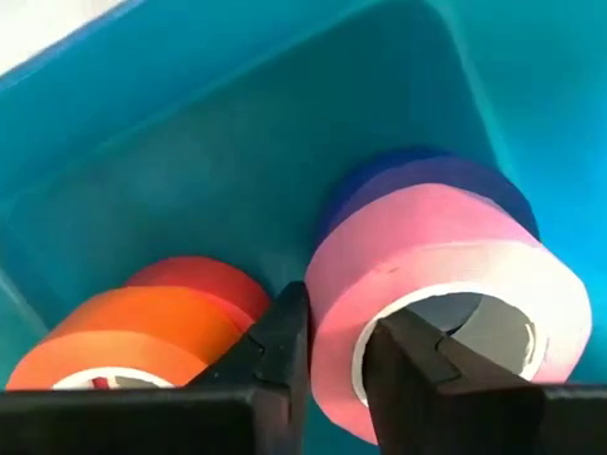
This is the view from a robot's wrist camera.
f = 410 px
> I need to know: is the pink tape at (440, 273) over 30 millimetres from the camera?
Yes.
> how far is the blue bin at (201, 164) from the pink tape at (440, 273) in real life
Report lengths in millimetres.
83
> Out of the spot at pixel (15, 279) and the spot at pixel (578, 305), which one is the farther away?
spot at pixel (15, 279)
